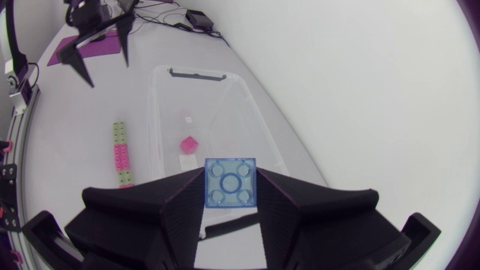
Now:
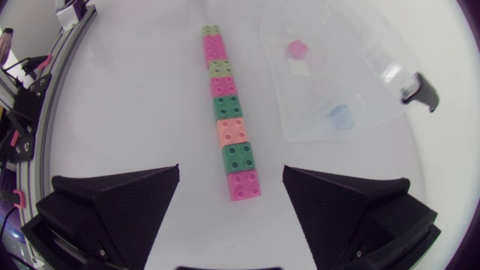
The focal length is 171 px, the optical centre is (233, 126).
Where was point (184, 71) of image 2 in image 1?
[103, 176]
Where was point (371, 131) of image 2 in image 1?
hidden
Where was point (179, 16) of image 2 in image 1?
[99, 114]
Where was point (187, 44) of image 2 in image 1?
[104, 149]
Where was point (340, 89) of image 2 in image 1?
hidden
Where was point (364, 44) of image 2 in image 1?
[277, 104]
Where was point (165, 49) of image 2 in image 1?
[89, 154]
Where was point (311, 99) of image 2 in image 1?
hidden
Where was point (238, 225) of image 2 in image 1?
out of view
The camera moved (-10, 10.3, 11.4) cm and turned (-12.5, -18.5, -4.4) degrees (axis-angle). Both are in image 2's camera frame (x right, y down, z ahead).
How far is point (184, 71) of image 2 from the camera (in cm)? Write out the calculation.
Same point in image 1: (103, 176)
Lens distortion: too large to triangulate
Depth ≈ 24.6 cm
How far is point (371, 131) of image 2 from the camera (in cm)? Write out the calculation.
Same point in image 1: hidden, so can't triangulate
Depth ≈ 27.0 cm
